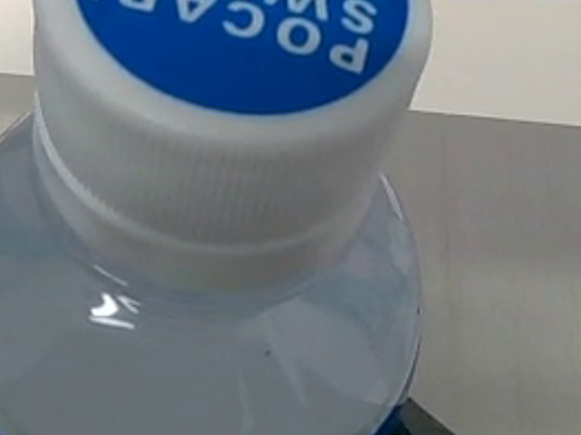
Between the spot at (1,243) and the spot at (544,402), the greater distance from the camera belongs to the spot at (544,402).
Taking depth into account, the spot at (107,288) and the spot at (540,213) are 254 mm apart.
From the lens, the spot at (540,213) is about 316 mm away.
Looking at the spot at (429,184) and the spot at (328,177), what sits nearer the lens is the spot at (328,177).
